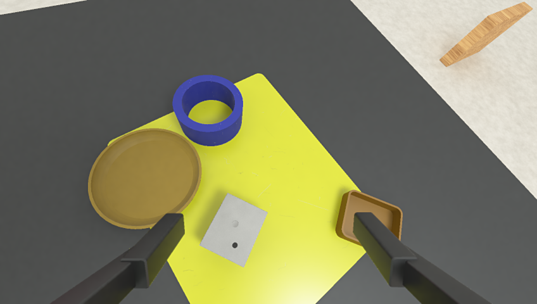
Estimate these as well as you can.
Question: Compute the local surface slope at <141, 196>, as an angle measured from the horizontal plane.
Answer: 0°

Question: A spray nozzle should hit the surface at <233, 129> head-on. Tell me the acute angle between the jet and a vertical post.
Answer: 90°

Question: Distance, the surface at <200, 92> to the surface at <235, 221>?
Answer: 210 millimetres

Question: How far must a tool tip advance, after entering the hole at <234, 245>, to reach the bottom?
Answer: 13 millimetres

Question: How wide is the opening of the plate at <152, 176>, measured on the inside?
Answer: 135 millimetres

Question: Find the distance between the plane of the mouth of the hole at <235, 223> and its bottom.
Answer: 3 millimetres

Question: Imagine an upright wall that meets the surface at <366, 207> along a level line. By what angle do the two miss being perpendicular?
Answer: 0°

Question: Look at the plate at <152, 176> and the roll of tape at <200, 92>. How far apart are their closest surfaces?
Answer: 7 millimetres

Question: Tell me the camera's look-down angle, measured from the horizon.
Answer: 65°

